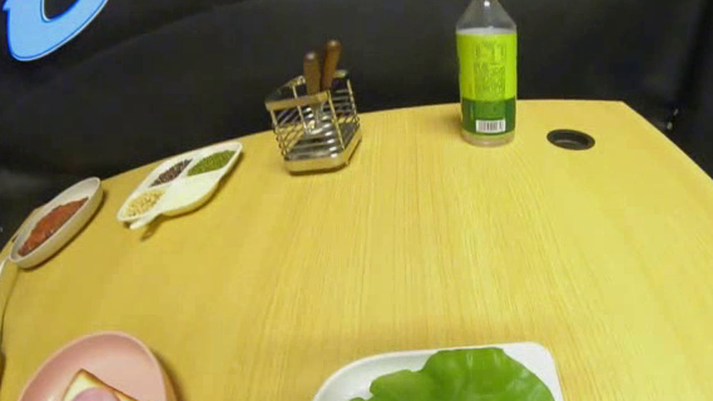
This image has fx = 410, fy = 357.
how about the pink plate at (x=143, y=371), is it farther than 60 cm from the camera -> No
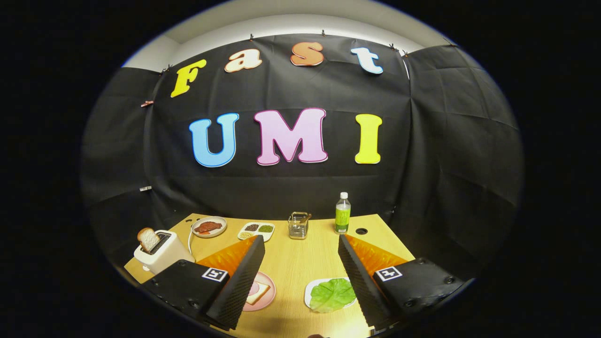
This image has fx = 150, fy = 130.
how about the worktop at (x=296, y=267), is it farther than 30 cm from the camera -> Yes
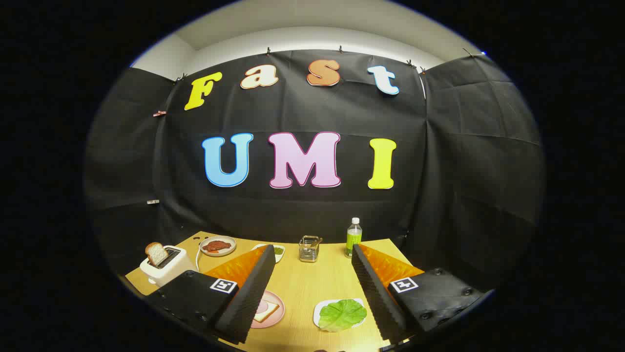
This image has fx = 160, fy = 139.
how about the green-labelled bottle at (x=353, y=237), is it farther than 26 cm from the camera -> Yes
